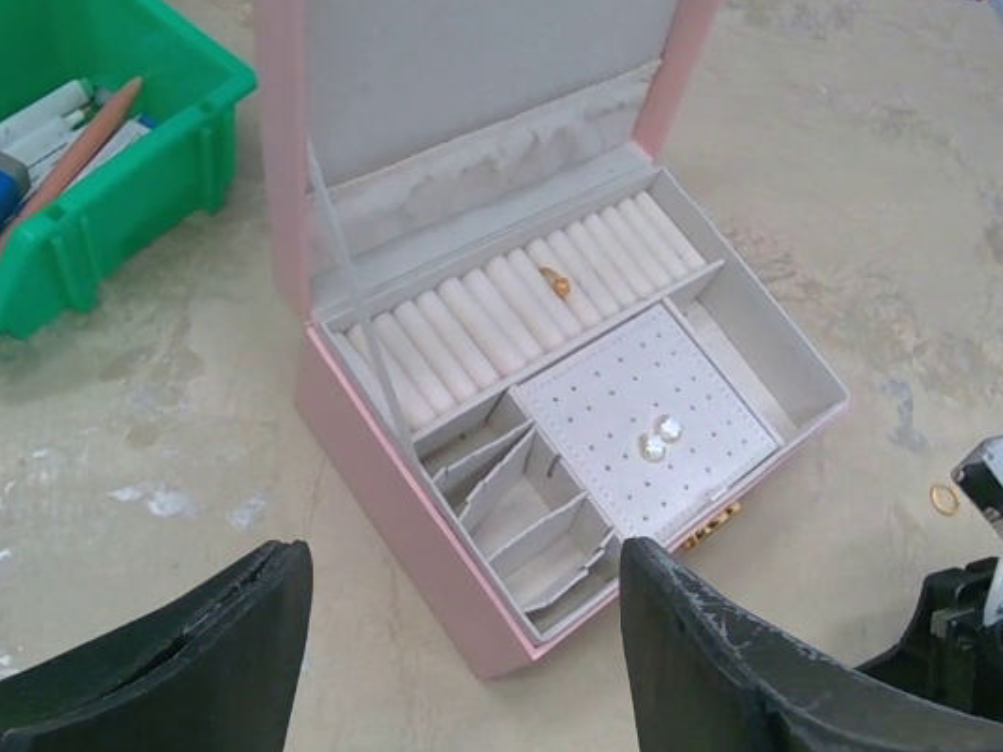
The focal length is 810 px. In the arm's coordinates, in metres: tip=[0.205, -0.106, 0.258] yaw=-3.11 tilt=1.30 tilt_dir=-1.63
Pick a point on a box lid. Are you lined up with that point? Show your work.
Box lid: pixel (462, 75)
Spot straight below the gripper: (323, 711)
Offset right in the image: about 0.016 m
Offset up in the image: about 0.226 m
Image right, in the arm's axes = (cos(yaw), sin(yaw)) = (cos(-3.11), sin(-3.11)) = (-1.000, -0.032)
Image up, in the arm's axes = (-sin(yaw), cos(yaw)) = (0.032, -1.000)
Move = offset right * image right + offset up * image up = 0.016 * (-1.000, -0.032) + 0.226 * (0.032, -1.000) = (-0.009, -0.227) m
Goal = tip + move = (0.205, -0.106) + (-0.009, -0.227) = (0.196, -0.333) m
Length of the move = sqrt((-0.009)^2 + (-0.227)^2) = 0.227 m
Lined up (within 0.02 m)? 0.227 >= 0.02, so no
